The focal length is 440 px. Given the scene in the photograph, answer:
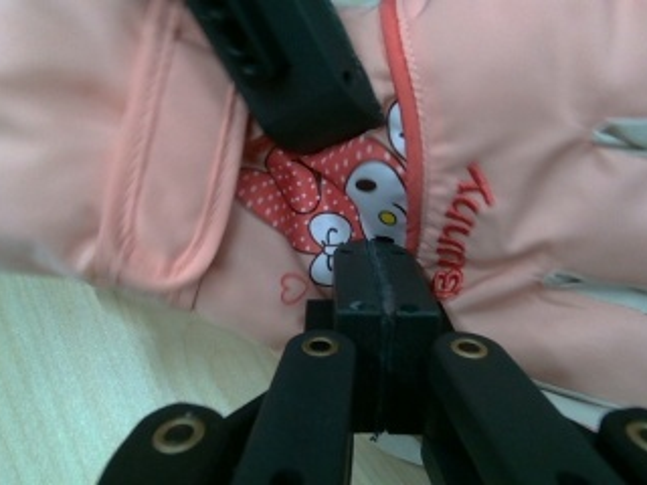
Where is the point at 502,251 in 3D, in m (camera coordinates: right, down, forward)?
(0.041, 0.002, 0.101)

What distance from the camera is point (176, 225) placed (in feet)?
0.302

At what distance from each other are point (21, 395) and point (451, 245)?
0.455ft

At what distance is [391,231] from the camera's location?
10.5 centimetres

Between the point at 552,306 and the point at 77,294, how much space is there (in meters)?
0.150

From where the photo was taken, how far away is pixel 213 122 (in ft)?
0.375

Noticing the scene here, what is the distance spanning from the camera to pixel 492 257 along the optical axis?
10.2 centimetres

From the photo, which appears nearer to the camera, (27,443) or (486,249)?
(486,249)

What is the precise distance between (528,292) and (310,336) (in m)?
0.062

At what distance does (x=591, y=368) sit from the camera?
97mm

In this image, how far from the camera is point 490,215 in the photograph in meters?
0.097

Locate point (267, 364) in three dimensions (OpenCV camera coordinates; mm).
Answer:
(-17, 38, 135)

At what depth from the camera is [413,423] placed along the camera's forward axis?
0.258 ft

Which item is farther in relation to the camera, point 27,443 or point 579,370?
point 27,443

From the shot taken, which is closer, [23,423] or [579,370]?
[579,370]

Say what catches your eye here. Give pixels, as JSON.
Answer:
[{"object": "glove", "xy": [552, 203]}]

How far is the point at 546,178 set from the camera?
9.5 cm

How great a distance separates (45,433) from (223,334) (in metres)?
0.059
